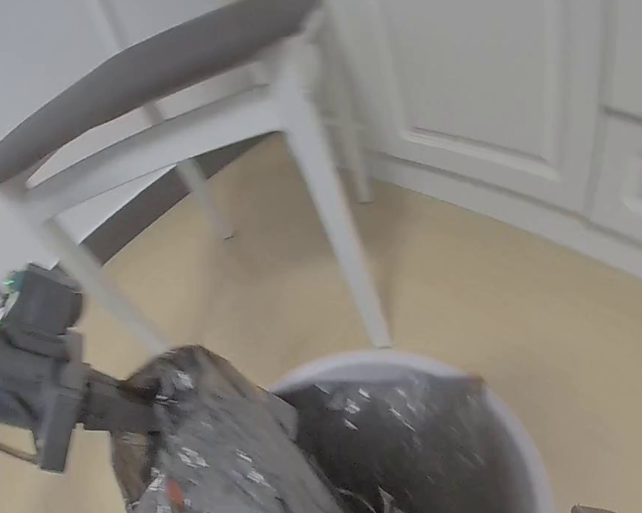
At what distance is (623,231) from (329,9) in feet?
1.940

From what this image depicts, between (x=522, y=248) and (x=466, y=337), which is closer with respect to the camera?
(x=466, y=337)

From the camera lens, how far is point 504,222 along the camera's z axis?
656 millimetres

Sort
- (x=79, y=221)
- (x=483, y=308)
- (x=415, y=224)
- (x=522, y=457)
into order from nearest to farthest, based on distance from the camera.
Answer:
(x=522, y=457)
(x=483, y=308)
(x=415, y=224)
(x=79, y=221)

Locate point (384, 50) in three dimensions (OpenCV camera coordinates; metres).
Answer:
(0.095, -0.341, 0.604)

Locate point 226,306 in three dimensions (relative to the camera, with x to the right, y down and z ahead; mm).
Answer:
(-180, 91, 730)

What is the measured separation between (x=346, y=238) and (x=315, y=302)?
10.55 inches

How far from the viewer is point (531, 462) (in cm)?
17.7

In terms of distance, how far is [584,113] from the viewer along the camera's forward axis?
0.410 meters

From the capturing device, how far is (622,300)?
0.466 m

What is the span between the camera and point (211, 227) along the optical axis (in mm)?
966

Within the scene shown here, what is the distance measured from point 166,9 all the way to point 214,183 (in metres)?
0.499

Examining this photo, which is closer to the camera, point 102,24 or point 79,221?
point 102,24

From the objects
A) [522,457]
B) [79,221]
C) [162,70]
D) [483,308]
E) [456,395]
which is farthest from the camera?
[79,221]

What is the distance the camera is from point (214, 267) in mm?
834

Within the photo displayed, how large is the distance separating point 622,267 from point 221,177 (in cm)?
104.3

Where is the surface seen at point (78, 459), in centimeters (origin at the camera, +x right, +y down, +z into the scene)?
(-45.8, 34.4, 59.0)

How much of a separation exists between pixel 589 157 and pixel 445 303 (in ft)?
0.979

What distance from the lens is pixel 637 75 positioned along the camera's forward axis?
1.065ft

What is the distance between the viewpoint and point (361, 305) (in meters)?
0.489

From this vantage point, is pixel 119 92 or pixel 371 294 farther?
pixel 371 294

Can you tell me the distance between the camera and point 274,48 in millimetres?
291

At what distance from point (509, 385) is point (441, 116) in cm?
43.4
